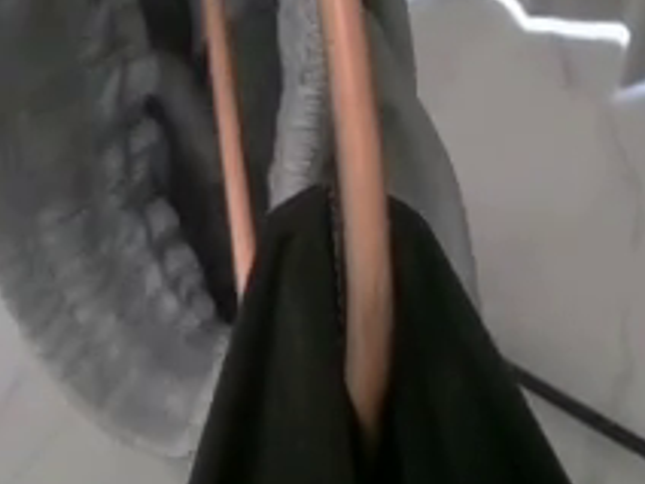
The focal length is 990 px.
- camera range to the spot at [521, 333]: 125 cm
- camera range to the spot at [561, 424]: 117 cm
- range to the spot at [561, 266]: 130 cm
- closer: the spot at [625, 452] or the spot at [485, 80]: The spot at [625, 452]
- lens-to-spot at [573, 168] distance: 138 cm
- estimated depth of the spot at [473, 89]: 147 cm
